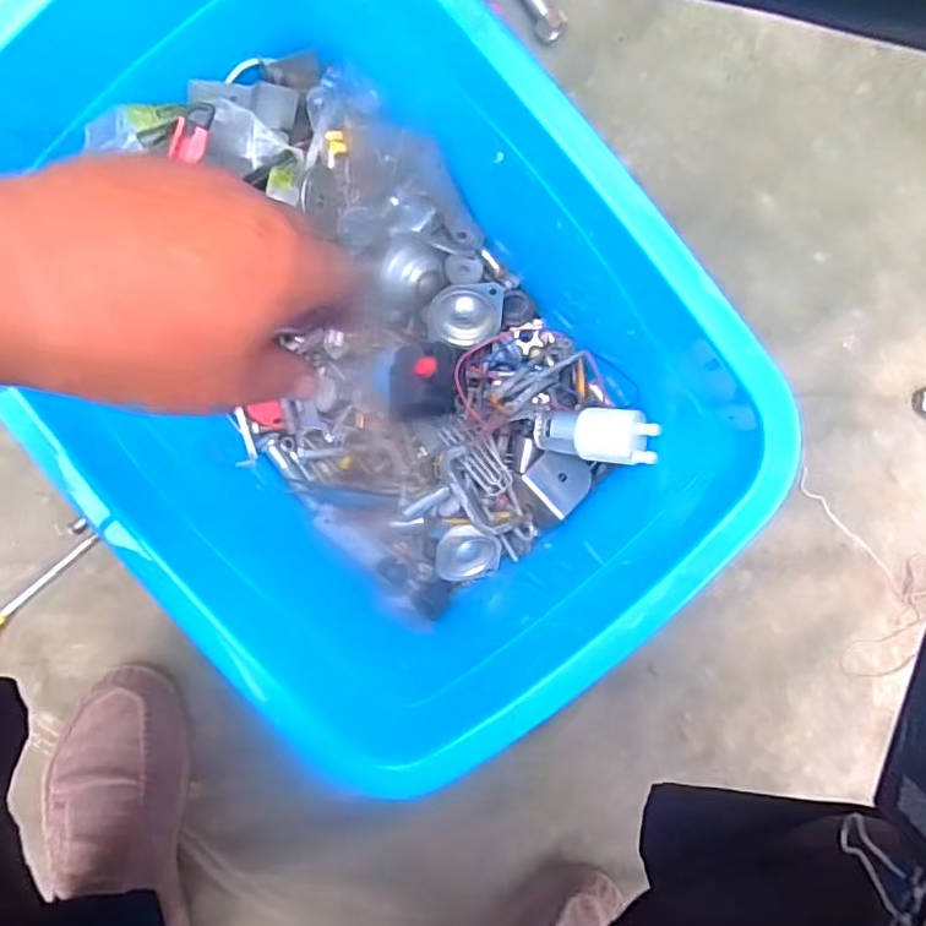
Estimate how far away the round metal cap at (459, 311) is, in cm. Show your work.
Edge pixels: (425, 315), (502, 315)
Real size ~ 5.4 cm
Size in the image = 502 - 425 = 77 px
Focal length ~ 690 px
Depth = focal length * real size / size in the image = 690 * 5.4 / 77 = 48.4 cm
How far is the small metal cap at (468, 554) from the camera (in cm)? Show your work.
Edge pixels: (434, 554), (502, 554)
Real size ~ 4.9 cm
Size in the image = 502 - 434 = 68 px
Depth = focal length * real size / size in the image = 690 * 4.9 / 68 = 49.7 cm
